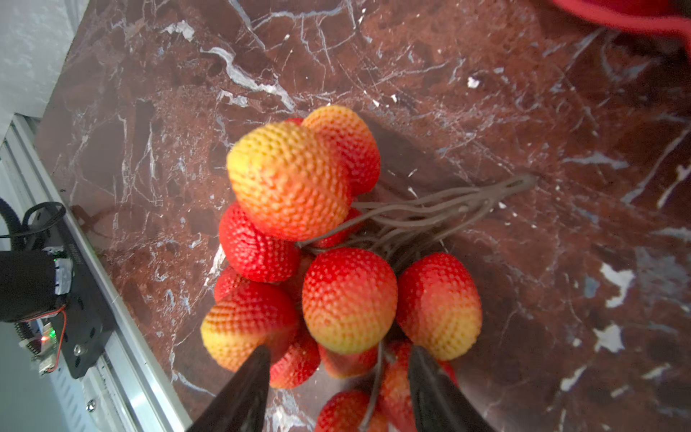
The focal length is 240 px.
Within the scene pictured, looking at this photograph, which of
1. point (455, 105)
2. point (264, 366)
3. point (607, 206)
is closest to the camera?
point (264, 366)

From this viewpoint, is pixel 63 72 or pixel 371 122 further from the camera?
pixel 63 72

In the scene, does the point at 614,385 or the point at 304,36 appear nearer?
the point at 614,385

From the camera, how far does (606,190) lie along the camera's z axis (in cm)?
10.8

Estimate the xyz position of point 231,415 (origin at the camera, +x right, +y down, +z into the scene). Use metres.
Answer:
(-0.027, 0.048, 0.062)

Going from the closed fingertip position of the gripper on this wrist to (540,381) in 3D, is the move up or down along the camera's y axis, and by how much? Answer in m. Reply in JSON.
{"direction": "down", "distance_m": 0.020}

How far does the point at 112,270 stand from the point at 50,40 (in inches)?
15.31

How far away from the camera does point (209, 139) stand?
20.9 centimetres

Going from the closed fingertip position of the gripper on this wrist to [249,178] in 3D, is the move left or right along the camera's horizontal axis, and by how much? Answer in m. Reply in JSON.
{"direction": "left", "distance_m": 0.028}

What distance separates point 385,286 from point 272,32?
0.664ft

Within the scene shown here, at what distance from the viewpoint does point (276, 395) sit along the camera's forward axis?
0.161 metres

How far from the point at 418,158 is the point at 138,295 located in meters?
0.267

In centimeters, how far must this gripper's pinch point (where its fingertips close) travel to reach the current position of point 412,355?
2.9

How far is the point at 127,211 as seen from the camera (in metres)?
0.246

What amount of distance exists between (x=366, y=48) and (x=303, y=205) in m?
0.129

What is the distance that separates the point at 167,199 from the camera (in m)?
0.224

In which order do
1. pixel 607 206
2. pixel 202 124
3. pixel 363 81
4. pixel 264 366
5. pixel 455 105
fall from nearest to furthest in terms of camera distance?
pixel 264 366, pixel 607 206, pixel 455 105, pixel 363 81, pixel 202 124

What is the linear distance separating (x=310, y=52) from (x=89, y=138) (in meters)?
0.299

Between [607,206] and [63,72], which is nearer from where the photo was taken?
[607,206]

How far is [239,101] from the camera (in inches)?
7.87

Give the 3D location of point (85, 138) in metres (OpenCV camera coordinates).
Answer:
(-0.305, -0.089, 0.294)

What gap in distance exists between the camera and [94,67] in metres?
0.302

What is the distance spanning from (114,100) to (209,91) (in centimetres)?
15.2

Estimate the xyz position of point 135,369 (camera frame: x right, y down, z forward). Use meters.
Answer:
(-0.182, 0.129, 0.219)

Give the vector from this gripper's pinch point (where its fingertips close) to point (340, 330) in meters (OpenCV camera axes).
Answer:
(0.002, -0.013, -0.009)

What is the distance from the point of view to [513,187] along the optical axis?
0.121 metres

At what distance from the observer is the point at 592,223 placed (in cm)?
10.9
